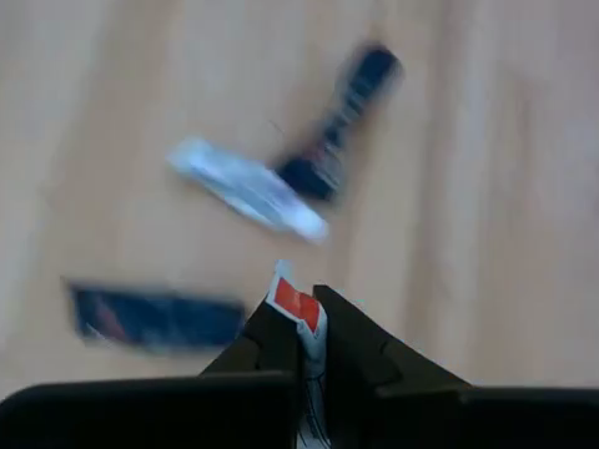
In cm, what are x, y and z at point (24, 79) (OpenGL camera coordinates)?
(-18.6, 9.8, -25.8)

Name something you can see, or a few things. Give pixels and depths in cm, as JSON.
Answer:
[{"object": "thin white packet", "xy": [297, 303], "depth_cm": 9.1}]

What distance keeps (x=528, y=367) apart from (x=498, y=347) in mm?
24

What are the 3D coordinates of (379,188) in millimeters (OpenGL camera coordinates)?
(55, 25, -286)

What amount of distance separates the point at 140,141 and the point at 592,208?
1.071ft

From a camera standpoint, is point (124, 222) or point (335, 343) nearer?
point (335, 343)

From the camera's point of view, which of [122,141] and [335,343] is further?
[122,141]

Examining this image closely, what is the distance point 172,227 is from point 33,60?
0.152 meters

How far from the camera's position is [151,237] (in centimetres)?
25.3

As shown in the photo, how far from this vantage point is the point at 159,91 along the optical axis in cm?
27.2

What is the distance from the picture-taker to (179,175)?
10.37 inches

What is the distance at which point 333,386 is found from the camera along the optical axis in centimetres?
8.0

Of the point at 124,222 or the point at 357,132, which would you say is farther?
the point at 357,132

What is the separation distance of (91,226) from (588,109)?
1.227ft

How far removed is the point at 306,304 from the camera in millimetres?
90

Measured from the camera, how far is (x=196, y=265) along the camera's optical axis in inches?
10.01

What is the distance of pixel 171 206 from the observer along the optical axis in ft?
0.849

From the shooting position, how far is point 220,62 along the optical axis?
0.284 meters
